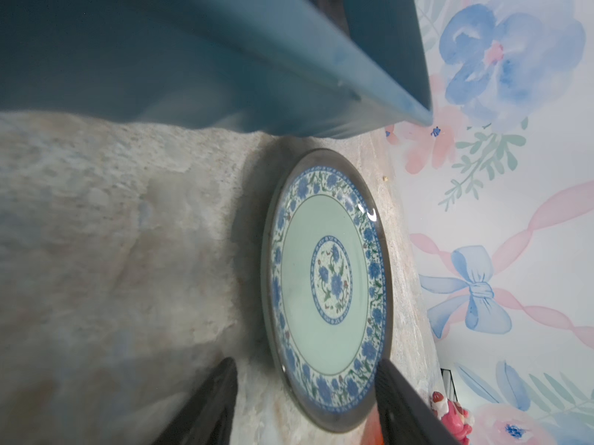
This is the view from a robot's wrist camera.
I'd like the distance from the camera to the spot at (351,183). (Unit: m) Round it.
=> around 0.20 m
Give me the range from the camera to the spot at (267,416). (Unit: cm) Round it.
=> around 11 cm
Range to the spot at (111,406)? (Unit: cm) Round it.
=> around 7 cm
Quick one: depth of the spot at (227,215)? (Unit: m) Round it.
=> around 0.11 m
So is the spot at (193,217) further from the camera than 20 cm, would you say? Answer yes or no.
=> no
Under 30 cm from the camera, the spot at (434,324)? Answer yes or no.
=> no
